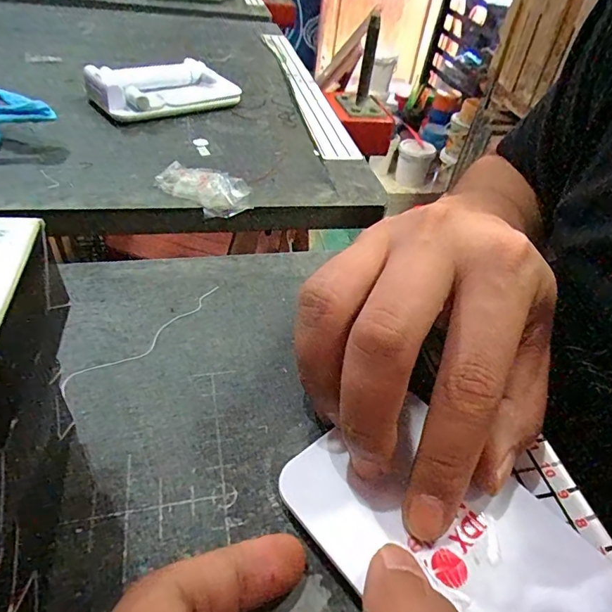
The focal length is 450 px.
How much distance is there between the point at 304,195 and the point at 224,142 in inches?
3.41

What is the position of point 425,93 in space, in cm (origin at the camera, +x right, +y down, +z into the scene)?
(43.9, -78.2, 165.8)

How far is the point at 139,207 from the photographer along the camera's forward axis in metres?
0.26

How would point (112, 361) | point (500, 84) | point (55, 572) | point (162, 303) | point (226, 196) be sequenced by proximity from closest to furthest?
1. point (55, 572)
2. point (112, 361)
3. point (162, 303)
4. point (226, 196)
5. point (500, 84)

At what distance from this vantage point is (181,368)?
18.3 centimetres

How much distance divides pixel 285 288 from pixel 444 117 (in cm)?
162.1

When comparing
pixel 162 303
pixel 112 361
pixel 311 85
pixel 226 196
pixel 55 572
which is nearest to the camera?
pixel 55 572

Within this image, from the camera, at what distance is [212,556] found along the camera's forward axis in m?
0.12

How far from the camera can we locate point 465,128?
1438 mm

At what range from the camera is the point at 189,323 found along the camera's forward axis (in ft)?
0.66

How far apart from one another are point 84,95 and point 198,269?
23.4 cm

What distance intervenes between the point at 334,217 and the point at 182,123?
147 millimetres

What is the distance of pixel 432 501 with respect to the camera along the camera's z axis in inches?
5.30

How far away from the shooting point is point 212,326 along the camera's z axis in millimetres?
201

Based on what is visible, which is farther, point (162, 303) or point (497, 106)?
point (497, 106)

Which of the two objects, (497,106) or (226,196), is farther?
(497,106)

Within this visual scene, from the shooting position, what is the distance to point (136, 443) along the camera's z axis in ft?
0.52

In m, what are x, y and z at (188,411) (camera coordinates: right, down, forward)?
(-0.044, 0.040, 0.169)

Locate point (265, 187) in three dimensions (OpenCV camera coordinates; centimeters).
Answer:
(-2.6, -7.6, 28.9)

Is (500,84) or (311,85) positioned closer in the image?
(311,85)

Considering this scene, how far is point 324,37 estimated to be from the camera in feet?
8.45

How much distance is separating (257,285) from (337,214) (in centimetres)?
9.3

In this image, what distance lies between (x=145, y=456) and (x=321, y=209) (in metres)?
0.18
